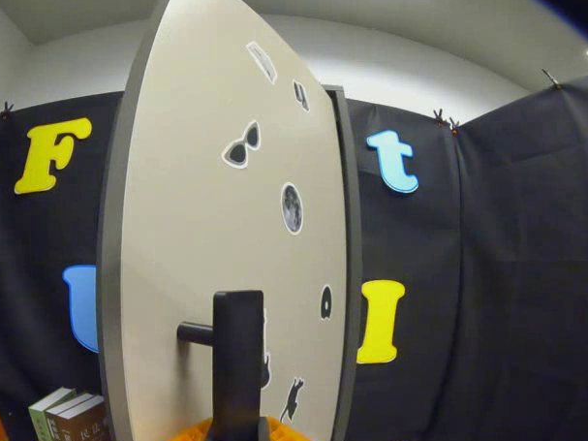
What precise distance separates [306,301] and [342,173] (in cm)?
24.7

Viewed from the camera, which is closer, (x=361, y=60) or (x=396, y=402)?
(x=396, y=402)

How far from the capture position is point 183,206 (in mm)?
147

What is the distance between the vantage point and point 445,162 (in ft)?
3.683

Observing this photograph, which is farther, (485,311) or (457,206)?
(457,206)

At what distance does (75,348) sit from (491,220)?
146.2cm

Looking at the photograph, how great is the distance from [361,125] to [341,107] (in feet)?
2.124

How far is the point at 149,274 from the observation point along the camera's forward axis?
11.9cm

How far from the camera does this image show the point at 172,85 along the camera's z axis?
15.3cm

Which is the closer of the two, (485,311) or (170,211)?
(170,211)

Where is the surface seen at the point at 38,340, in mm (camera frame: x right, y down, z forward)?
(-796, 397, 654)

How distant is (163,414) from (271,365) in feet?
0.385

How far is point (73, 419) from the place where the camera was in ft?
1.249

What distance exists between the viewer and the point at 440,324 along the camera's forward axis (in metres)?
0.963

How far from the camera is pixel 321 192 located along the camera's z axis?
1.161 ft

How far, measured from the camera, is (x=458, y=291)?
39.52 inches

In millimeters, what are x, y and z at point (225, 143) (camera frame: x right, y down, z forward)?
(-41, -57, 190)

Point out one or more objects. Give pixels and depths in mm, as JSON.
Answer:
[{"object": "door handle", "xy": [237, 357], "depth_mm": 102}]
